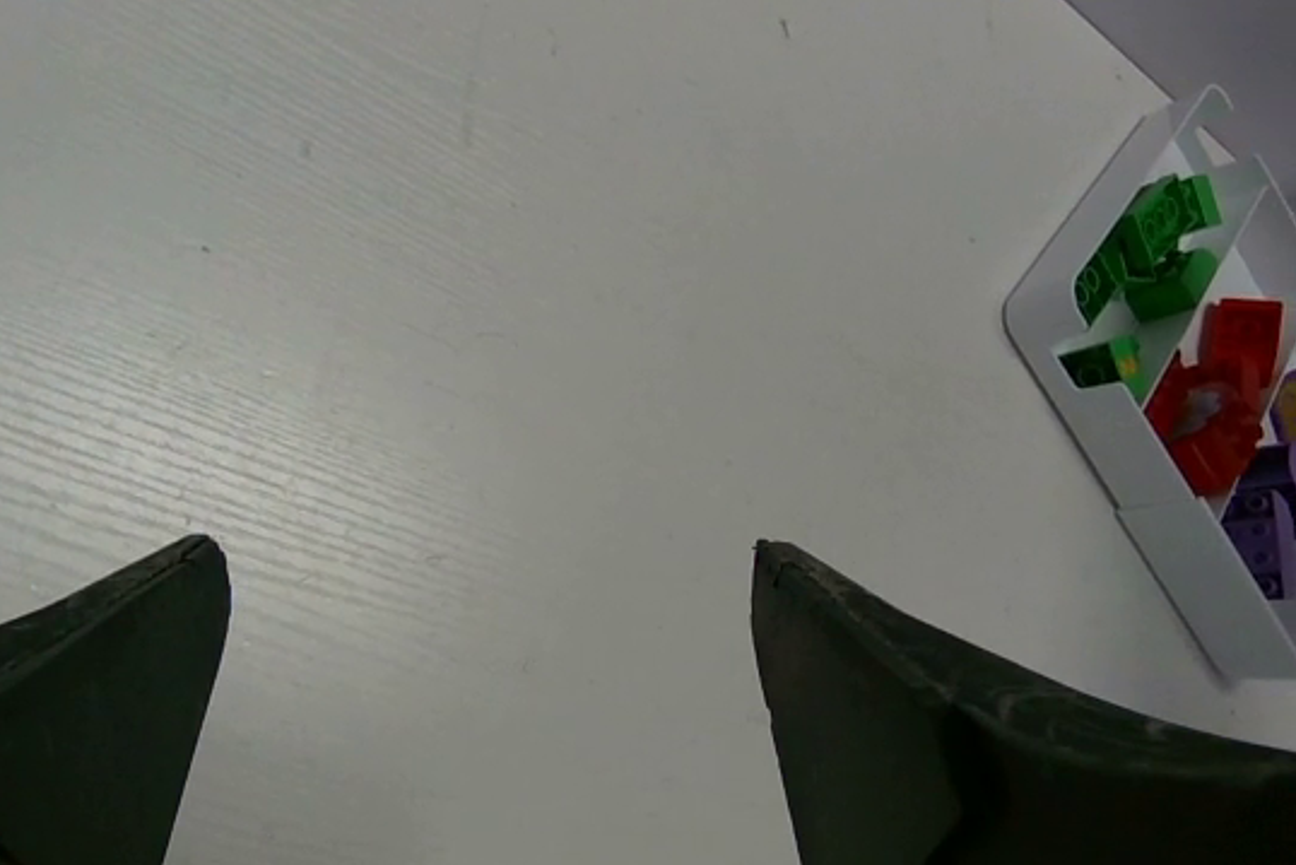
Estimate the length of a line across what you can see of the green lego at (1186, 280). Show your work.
True span ≈ 5.8 cm
Edges: (1134, 316), (1218, 259)
Span in pixels = √((1218 − 1134)² + (316 − 259)²) = 102 px
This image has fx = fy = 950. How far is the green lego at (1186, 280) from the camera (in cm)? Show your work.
Distance = focal length × true span / span in pixels = 950 × 5.8 / 102 = 54.0 cm
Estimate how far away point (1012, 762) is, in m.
0.07
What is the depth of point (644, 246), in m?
0.38
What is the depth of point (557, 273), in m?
0.36
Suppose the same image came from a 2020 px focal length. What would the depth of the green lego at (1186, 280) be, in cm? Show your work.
Distance = focal length × true span / span in pixels = 2020 × 5.8 / 102 = 114.9 cm
